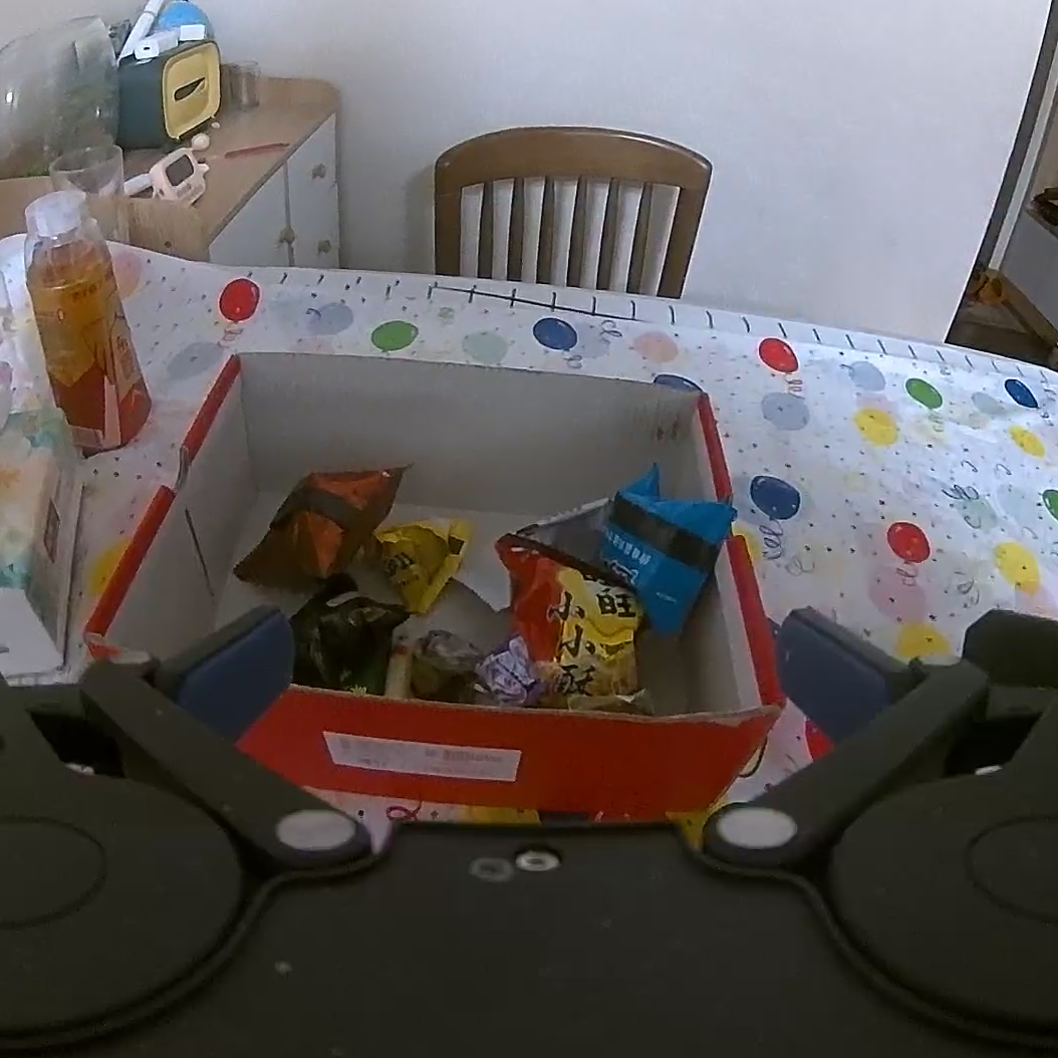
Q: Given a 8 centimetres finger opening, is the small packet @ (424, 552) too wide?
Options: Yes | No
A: No
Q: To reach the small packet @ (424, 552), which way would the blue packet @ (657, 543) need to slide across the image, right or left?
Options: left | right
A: left
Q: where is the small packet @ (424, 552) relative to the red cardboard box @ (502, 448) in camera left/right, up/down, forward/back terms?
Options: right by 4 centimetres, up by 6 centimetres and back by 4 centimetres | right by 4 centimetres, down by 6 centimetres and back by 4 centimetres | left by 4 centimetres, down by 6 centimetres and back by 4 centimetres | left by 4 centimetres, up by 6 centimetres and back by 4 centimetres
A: left by 4 centimetres, down by 6 centimetres and back by 4 centimetres
